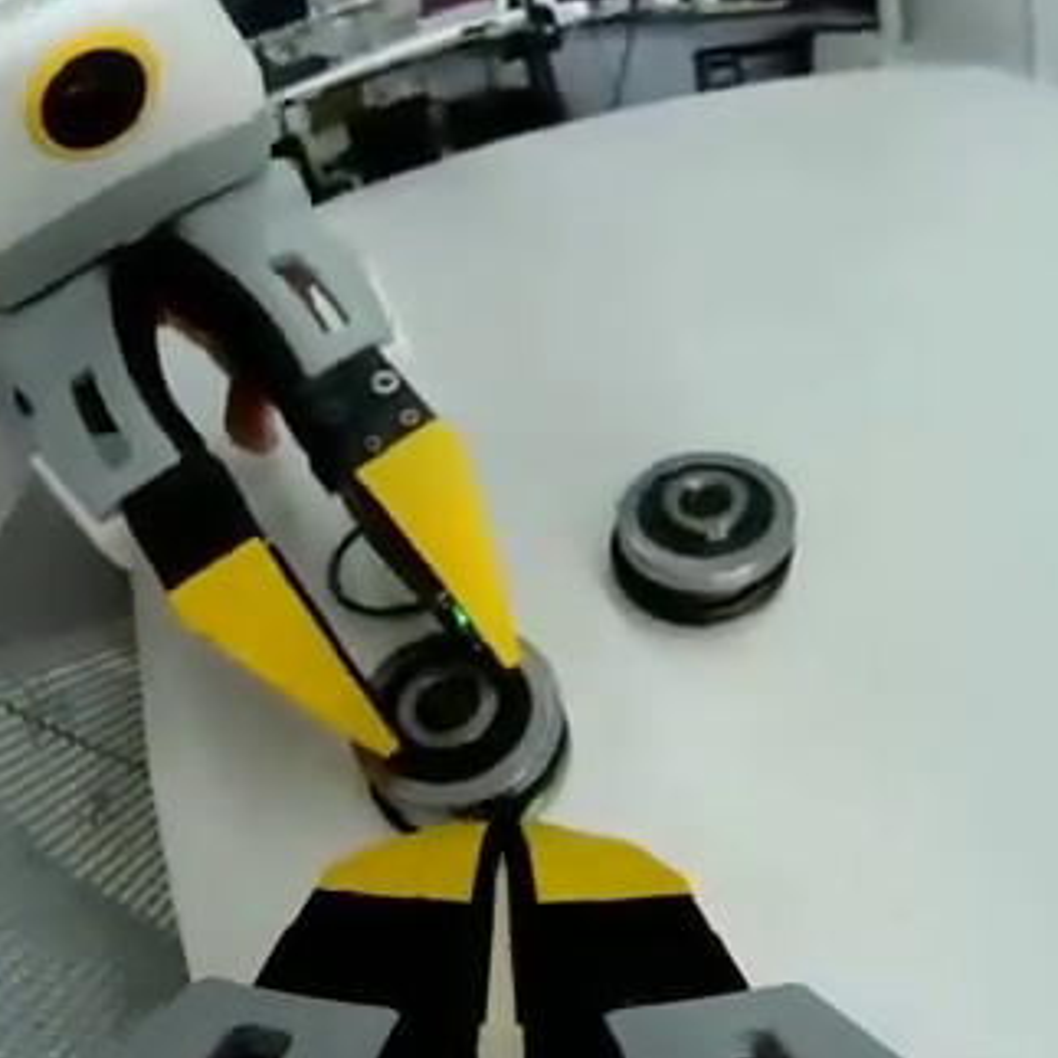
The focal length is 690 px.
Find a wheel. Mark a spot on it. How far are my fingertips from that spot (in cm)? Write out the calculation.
Where the fingertips would meet: at (522, 800), depth ≈ 12.5 cm
Wheel: at (709, 535), depth ≈ 14.6 cm
Forward = object depth − fingertip depth = 14.6 − 12.5 = 2.1 cm
Right of the fingertips ≈ 4.1 cm
Down from the fingertips ≈ -5.1 cm
Straight-line distance = √(forward² + right² + down²) = √(2.1² + 4.1² + (-5.1)²) = 6.9 cm
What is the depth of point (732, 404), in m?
0.212
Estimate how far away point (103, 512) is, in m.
0.119
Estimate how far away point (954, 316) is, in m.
0.226
